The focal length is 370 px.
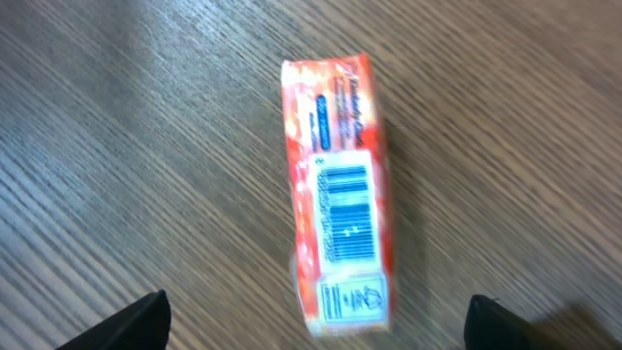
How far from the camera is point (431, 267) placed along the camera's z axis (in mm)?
146

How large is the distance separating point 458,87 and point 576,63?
0.151 ft

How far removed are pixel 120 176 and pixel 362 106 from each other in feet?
0.381

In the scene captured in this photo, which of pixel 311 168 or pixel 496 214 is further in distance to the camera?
pixel 496 214

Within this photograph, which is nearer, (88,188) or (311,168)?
(311,168)

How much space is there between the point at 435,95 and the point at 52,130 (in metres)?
0.165

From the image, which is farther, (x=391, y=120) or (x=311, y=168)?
(x=391, y=120)

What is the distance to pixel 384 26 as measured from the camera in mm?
150

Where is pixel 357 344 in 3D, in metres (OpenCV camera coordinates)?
(0.019, 0.069, 0.149)

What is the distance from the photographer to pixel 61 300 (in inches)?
6.39

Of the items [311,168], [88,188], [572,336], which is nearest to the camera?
[311,168]

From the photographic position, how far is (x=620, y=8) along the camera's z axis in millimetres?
141

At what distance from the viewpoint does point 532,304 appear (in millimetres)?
142

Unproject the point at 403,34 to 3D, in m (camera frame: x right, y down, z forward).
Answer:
(0.038, -0.057, 0.149)

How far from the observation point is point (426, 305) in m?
0.146

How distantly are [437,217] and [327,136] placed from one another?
0.239 feet

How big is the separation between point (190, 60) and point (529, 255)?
0.522 feet

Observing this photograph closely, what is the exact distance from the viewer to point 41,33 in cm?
16.6

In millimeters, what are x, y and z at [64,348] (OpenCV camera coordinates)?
(-43, 30, 65)

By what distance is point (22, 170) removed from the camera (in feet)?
0.542

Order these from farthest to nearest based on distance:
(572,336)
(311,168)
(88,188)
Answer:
(88,188)
(572,336)
(311,168)

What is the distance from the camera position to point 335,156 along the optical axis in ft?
0.318

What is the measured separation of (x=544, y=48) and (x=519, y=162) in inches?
1.82
